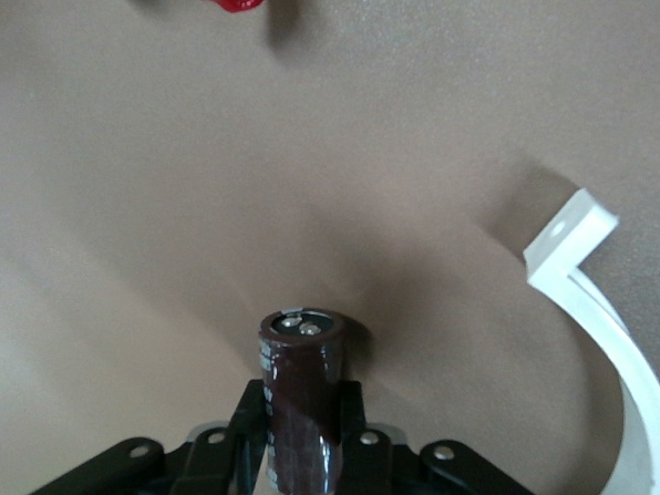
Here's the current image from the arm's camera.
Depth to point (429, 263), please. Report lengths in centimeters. 14.7 centimeters.
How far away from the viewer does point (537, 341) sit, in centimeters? 14.2 centimeters.
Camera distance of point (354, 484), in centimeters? 9.1 centimeters.
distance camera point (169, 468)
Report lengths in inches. 4.3 inches.
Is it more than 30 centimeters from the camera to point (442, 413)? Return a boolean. False
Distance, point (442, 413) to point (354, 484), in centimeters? 8.0 centimeters.
